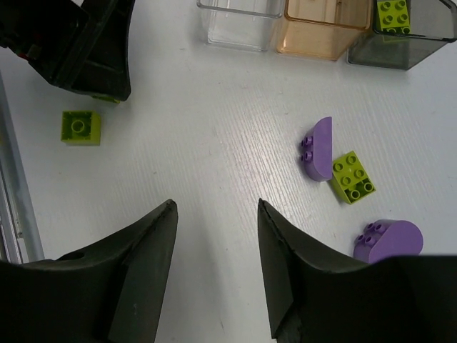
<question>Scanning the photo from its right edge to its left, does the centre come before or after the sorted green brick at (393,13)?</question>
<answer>after</answer>
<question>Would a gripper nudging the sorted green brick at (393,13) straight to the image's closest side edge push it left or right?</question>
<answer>right</answer>
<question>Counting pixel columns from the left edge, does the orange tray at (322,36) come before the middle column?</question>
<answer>no</answer>
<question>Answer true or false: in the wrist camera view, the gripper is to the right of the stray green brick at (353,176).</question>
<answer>false</answer>
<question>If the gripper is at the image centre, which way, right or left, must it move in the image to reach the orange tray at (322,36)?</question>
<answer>right</answer>
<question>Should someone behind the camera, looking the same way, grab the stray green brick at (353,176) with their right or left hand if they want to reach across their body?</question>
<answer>left</answer>
